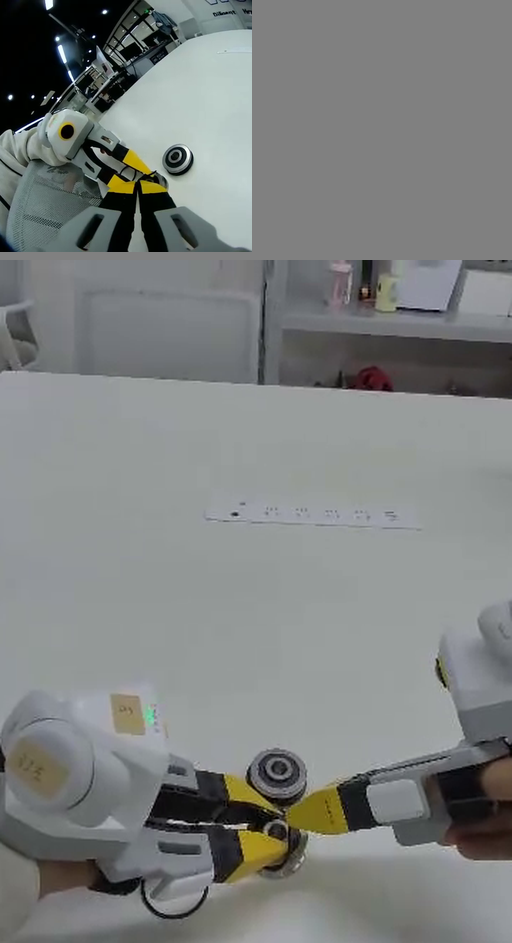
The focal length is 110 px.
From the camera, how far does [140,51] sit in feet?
7.659

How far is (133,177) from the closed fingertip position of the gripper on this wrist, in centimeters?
6.7

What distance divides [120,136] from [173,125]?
16.5 cm

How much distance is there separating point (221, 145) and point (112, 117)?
16.53 inches

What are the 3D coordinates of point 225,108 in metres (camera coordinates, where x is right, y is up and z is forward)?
(0.166, 0.032, 0.128)

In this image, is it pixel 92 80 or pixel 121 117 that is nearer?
pixel 121 117

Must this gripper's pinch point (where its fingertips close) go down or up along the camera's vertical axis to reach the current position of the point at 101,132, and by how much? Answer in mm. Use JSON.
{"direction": "up", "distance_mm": 55}

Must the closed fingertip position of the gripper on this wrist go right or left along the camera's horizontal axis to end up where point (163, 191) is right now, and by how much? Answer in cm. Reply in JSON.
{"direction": "right", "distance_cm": 1.8}

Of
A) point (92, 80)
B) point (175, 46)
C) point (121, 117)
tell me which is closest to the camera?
point (121, 117)

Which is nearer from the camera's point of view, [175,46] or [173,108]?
[173,108]

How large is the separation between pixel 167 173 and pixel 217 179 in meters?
0.075

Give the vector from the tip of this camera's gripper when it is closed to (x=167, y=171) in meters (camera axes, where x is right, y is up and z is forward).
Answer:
(0.043, 0.002, 0.015)

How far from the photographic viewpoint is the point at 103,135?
0.576ft

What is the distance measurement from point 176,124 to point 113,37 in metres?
5.056

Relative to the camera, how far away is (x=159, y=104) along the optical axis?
0.934 ft

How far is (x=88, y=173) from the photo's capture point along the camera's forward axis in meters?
0.153

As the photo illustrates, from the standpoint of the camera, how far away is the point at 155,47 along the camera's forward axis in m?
1.798

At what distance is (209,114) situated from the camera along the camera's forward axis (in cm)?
14.9

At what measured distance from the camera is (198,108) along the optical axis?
176 mm

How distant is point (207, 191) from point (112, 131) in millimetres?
332

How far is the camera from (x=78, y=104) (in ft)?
14.571

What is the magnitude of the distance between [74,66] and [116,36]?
6.975 ft

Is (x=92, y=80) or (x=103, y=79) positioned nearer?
(x=92, y=80)

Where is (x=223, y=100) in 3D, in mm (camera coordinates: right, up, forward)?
(174, 48, 139)

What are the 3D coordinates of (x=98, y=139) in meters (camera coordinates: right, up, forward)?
(-0.043, -0.021, 0.172)

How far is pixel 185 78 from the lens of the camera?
279mm

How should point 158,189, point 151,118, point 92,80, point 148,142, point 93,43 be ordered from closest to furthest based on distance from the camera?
point 158,189, point 148,142, point 151,118, point 93,43, point 92,80
